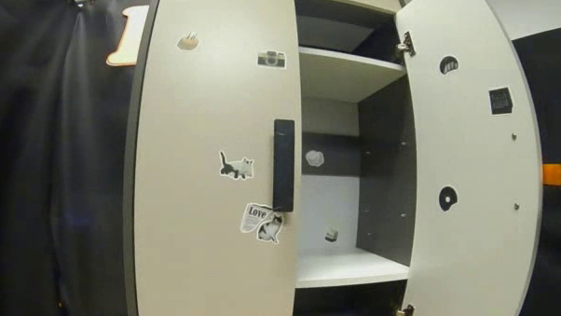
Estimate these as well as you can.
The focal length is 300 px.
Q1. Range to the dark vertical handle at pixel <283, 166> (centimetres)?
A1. 40.6 cm.

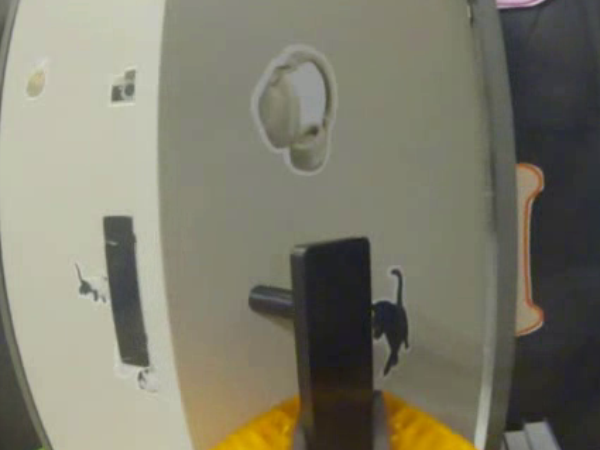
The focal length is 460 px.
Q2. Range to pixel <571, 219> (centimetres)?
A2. 60.6 cm.

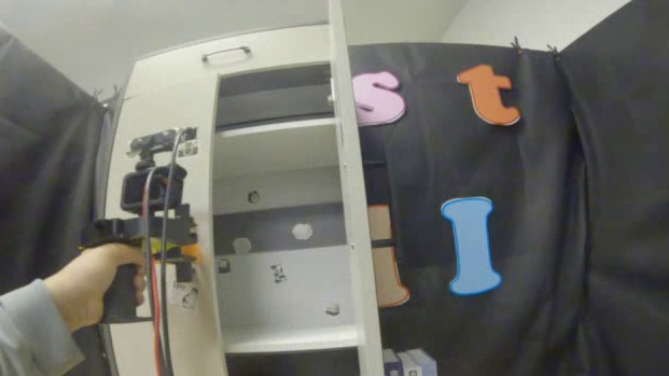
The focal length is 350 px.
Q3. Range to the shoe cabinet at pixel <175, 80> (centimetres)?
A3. 68.8 cm.

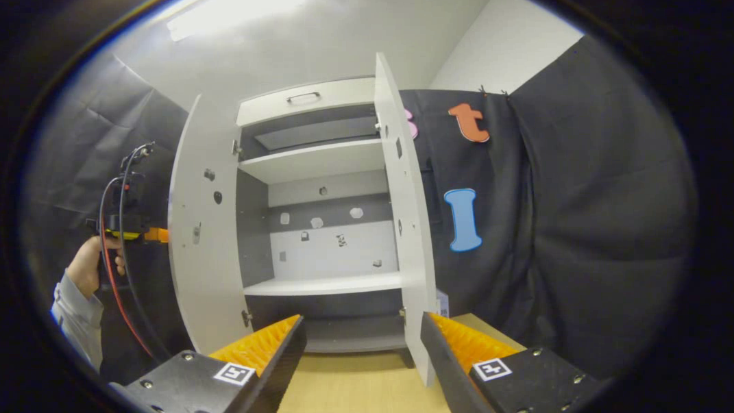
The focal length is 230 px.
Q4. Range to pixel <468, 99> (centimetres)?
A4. 101.4 cm.

